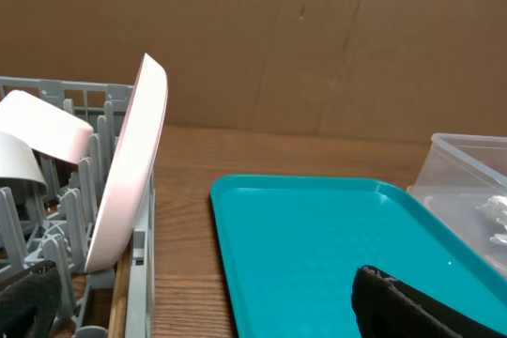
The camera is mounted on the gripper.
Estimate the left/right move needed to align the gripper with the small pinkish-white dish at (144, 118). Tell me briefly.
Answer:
Best guess: 3.8 centimetres left.
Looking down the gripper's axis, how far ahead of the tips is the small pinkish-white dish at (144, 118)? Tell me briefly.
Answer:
The small pinkish-white dish at (144, 118): 10.7 centimetres.
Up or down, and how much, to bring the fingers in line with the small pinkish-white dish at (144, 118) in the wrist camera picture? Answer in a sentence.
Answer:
That's 1.9 centimetres up, gripper frame.
